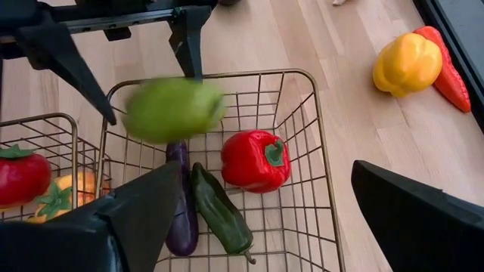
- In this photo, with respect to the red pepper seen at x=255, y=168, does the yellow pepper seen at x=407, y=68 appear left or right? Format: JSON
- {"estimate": "right"}
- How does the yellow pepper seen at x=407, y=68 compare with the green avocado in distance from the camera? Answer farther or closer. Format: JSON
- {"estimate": "farther"}
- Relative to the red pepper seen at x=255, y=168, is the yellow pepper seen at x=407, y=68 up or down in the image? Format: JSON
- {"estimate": "up"}
